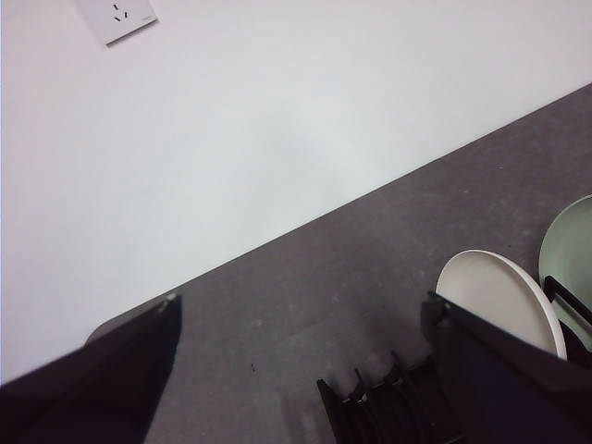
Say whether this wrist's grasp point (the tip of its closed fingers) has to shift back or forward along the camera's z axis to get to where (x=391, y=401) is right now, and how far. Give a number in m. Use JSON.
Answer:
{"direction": "forward", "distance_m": 0.431}

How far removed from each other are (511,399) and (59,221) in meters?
0.873

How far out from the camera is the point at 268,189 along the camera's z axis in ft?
2.868

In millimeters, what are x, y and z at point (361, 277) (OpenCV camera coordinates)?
(105, 101, 761)

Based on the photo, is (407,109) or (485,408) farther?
(407,109)

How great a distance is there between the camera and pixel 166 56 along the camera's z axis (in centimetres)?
71.7

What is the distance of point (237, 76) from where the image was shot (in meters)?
0.759

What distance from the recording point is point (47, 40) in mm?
667

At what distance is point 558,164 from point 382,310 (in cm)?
44.3

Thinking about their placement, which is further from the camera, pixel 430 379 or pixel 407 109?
pixel 407 109

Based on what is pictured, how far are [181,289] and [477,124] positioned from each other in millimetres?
739

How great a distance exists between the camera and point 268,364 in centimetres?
68.9

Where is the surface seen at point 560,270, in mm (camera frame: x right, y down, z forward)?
(346, 65, 569)

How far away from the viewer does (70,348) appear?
0.942m

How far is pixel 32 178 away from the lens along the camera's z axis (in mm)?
752

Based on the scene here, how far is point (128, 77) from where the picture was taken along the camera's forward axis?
718 millimetres

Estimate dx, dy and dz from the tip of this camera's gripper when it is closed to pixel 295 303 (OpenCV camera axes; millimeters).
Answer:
(-14, 122, 635)

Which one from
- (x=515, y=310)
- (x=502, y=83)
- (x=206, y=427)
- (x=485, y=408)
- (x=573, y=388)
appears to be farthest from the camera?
(x=502, y=83)

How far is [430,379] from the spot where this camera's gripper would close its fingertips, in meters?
0.505

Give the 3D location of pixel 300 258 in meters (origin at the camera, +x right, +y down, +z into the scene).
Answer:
(-0.006, 0.073, 0.851)

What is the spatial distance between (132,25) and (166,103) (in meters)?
0.130

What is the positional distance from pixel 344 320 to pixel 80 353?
63.9 centimetres

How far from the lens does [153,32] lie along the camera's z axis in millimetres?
694

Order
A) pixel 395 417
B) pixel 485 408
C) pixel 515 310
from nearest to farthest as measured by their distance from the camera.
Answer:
pixel 485 408
pixel 515 310
pixel 395 417

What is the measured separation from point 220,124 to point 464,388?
74.5cm

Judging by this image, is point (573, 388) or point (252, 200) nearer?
point (573, 388)

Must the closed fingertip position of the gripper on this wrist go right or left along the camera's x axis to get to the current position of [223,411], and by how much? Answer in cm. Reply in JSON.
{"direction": "left", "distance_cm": 12.4}
